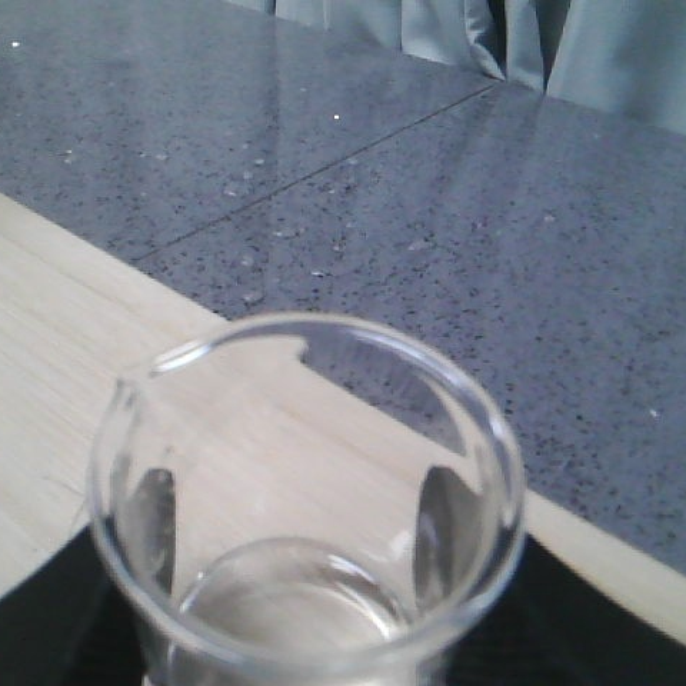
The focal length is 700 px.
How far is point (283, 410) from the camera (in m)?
0.113
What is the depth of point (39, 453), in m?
0.160
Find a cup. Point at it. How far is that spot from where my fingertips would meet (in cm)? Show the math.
Where the fingertips would meet: at (309, 517), depth ~ 11.7 cm
Cup: at (307, 485), depth ~ 13.0 cm
Forward = object depth - fingertip depth = 13.0 - 11.7 = 1.3 cm
Right of the fingertips ~ 0.0 cm
Down from the fingertips ~ -0.3 cm
Distance = sqrt(forward**2 + right**2 + down**2) = sqrt(1.3**2 + 0.0**2 + (-0.3)**2) = 1.3 cm
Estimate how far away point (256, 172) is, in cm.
32.4
